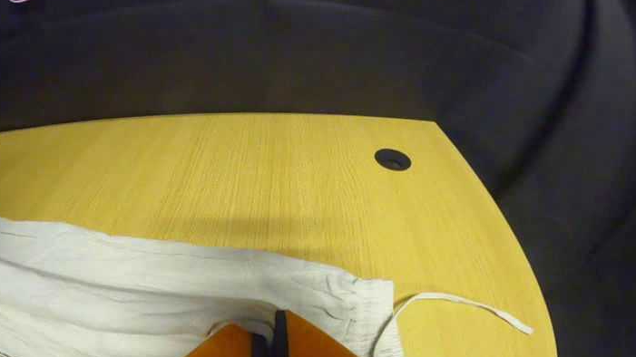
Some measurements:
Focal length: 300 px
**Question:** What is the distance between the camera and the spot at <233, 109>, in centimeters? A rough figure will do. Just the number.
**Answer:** 46

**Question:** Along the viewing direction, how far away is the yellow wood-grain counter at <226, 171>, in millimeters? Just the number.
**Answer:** 358

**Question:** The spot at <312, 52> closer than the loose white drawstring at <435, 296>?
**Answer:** no

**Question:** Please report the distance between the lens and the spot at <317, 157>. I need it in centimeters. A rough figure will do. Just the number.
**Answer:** 40

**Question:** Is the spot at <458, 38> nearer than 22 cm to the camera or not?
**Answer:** no

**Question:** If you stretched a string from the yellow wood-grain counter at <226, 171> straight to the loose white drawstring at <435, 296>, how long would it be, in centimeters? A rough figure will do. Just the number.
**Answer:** 29

